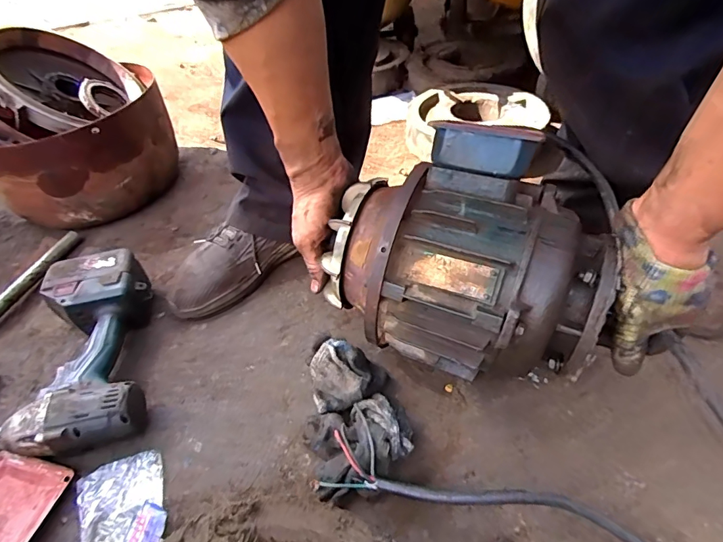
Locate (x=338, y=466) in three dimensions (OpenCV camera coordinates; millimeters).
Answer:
(-24, 181, 401)

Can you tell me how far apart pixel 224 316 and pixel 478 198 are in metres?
0.349

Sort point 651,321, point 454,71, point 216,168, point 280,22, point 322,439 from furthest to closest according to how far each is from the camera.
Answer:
point 454,71
point 216,168
point 322,439
point 651,321
point 280,22

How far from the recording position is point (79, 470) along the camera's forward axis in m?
0.407

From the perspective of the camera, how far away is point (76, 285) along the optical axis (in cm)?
50.5

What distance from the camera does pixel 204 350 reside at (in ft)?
1.685

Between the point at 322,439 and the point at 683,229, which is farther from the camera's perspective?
the point at 322,439

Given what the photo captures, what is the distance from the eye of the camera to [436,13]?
1.522 meters

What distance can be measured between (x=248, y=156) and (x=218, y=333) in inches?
9.00

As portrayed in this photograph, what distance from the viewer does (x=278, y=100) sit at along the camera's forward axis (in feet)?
1.234

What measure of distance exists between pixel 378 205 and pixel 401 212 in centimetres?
5.0

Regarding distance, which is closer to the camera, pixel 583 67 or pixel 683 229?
pixel 683 229

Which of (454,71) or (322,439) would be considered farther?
(454,71)

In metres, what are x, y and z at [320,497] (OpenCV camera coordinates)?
(-0.039, 0.204, 0.387)

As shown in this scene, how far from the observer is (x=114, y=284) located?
1.631 feet

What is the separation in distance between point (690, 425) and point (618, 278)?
0.200 metres

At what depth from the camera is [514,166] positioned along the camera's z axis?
0.381m

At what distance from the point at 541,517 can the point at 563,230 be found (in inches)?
9.74

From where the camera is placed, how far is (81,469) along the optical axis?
16.05 inches

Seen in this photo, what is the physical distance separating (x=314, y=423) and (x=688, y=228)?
0.347 meters

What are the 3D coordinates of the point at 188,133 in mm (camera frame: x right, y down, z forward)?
(-385, -303, 916)

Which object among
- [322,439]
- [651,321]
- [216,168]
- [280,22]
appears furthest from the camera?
[216,168]

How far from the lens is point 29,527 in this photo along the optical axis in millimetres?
372
